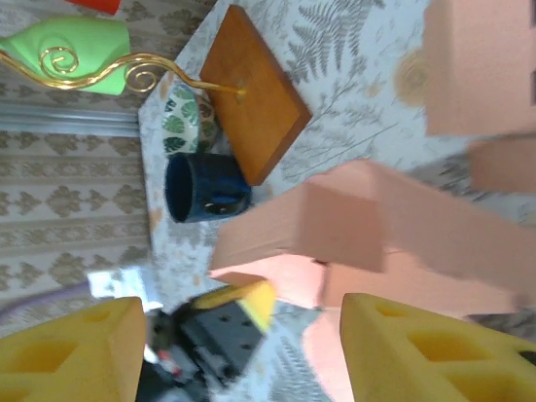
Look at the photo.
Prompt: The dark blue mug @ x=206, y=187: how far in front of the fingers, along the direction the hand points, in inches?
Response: 12.7 in.

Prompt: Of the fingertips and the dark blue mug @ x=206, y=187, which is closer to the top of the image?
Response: The dark blue mug @ x=206, y=187.

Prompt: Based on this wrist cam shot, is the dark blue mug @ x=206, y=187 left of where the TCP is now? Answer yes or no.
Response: Yes.

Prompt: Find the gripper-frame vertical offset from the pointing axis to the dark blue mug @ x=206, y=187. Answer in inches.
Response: 5.3 in down.

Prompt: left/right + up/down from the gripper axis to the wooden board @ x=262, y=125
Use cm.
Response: 2.9 cm right and 7.0 cm down.

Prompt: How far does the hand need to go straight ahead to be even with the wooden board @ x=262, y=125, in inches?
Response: 13.8 in.

